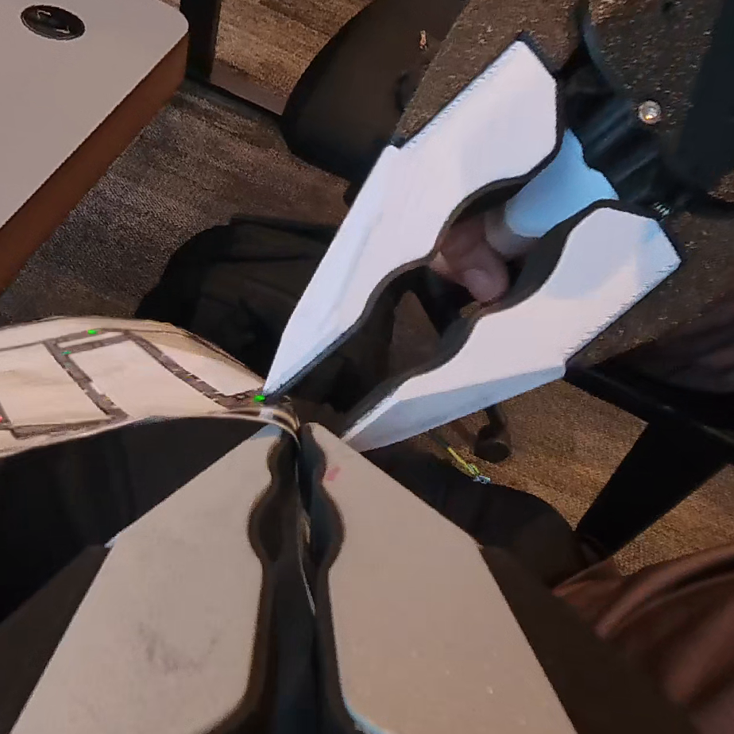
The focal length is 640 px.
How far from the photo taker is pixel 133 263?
4.050 feet

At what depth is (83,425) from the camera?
13.4 centimetres

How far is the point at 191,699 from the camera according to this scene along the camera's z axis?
0.213 feet

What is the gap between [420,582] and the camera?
86 mm

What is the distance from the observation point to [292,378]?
6.02 inches

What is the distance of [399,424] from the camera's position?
0.158 meters

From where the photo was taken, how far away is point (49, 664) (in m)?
0.067
